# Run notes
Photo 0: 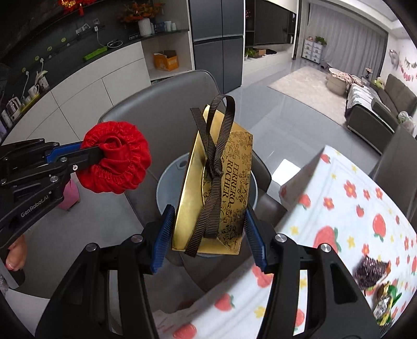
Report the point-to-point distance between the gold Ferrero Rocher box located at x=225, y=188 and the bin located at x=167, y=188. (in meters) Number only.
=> 0.31
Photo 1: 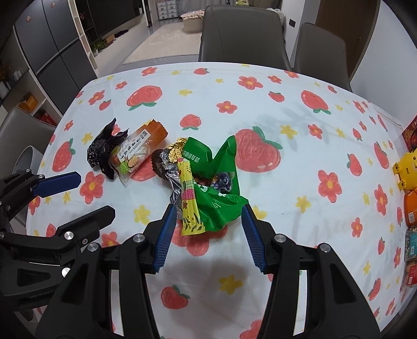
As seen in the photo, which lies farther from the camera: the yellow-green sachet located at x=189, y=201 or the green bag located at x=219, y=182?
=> green bag
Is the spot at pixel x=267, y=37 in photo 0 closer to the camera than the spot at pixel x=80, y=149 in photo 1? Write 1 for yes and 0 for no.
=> 0
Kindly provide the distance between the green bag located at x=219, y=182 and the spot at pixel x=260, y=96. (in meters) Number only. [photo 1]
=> 0.22
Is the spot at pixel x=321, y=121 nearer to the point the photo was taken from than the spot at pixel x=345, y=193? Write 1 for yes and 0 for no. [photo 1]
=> 0
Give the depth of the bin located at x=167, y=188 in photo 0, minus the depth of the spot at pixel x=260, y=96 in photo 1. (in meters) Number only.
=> 0.12
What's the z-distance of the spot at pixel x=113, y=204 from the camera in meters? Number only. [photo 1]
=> 0.19
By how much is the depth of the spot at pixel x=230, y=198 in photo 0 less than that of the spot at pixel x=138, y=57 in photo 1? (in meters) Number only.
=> 1.78
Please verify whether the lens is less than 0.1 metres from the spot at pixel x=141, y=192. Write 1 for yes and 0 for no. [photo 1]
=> 0
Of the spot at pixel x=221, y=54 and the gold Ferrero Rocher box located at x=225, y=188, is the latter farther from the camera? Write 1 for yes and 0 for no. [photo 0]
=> 0
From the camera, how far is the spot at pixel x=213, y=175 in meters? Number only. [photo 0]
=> 0.11
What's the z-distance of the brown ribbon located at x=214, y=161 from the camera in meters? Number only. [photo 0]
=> 0.10
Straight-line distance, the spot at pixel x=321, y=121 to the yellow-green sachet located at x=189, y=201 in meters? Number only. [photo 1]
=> 0.30
